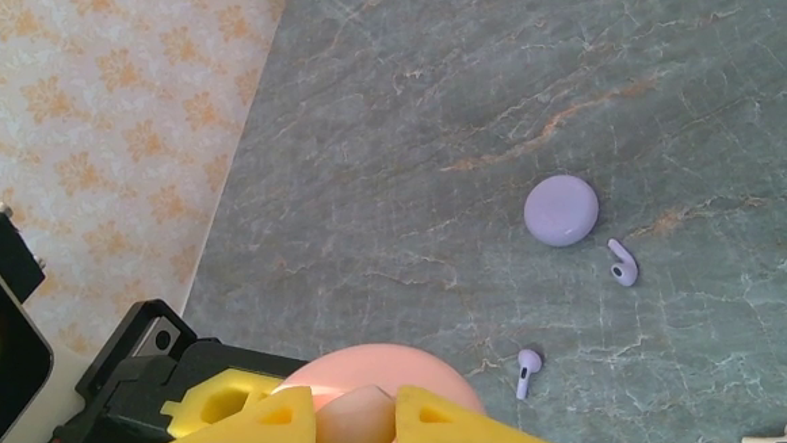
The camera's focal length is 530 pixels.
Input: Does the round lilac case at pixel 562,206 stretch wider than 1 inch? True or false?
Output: True.
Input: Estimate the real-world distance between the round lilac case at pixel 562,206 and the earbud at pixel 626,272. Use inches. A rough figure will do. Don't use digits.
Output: Two inches.
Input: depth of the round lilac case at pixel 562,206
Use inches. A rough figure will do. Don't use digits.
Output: Fourteen inches.
